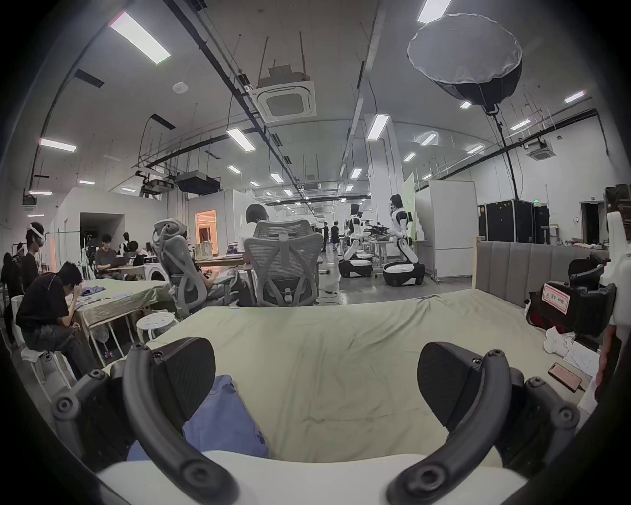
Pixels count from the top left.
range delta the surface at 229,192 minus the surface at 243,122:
2.2 metres
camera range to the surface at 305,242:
1.2 metres
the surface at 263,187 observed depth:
7.7 metres
